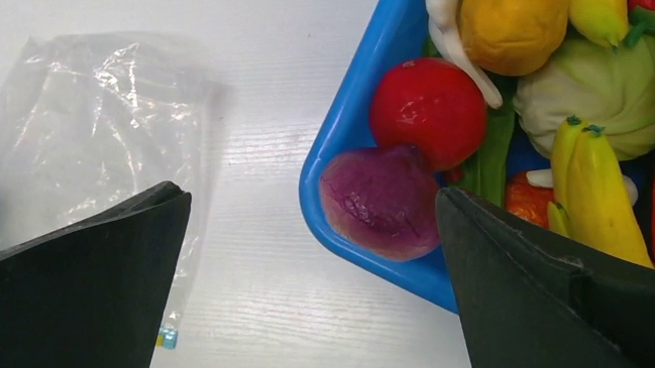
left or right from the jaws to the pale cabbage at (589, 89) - right
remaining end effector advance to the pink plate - no pink plate visible
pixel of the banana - (599, 200)
